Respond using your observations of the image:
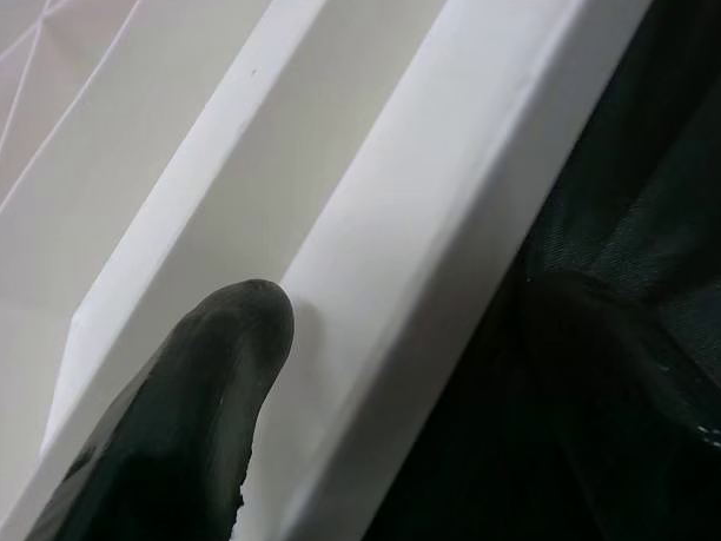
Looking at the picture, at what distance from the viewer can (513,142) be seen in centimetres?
8.5

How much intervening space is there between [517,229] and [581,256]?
0.02 m

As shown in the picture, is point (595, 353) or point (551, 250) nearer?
point (595, 353)

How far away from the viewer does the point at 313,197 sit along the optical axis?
0.13 meters

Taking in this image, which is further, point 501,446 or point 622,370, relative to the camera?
point 501,446

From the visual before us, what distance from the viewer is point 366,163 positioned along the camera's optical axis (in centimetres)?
12.9

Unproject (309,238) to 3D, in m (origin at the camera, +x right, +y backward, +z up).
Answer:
(-0.014, -0.130, 0.009)

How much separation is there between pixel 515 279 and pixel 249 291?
53mm

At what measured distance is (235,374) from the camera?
6.9cm

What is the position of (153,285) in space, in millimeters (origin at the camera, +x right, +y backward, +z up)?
(-50, -116, -4)

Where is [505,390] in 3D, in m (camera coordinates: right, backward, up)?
(0.029, -0.095, -0.024)

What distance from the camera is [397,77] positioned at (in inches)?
5.32

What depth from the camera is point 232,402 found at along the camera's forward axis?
0.07m

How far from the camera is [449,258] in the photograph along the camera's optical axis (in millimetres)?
85

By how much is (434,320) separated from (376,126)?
0.220 feet

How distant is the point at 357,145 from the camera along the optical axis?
0.13 m

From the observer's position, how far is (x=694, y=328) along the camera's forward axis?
0.287 ft

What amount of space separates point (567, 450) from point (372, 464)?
3.2 cm

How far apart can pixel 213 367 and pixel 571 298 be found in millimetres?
58

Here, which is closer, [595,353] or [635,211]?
[595,353]

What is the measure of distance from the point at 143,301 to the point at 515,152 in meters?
0.09
